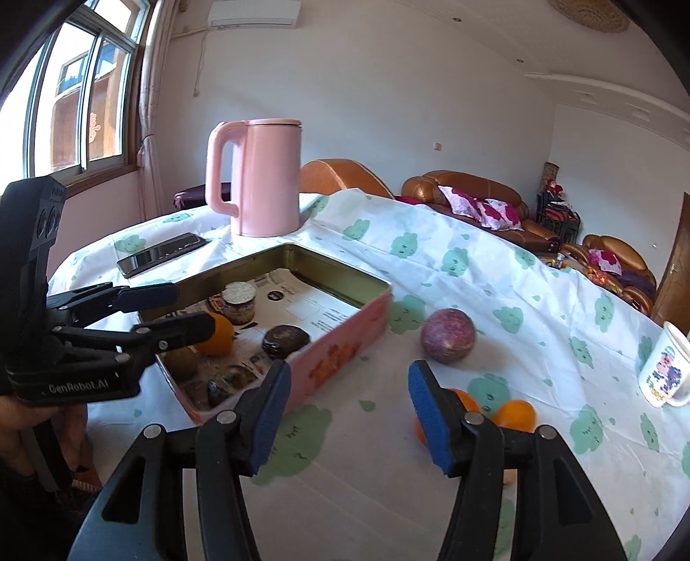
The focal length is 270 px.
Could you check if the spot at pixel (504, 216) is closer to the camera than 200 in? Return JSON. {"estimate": true}
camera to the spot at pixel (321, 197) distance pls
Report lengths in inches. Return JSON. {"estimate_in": 21}
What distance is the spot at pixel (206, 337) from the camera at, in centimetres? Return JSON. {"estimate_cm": 15}
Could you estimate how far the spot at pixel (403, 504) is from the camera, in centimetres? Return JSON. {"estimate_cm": 12}
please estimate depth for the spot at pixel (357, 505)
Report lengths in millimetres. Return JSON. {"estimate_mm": 117}
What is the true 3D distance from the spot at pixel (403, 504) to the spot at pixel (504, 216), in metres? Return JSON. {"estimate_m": 3.13}
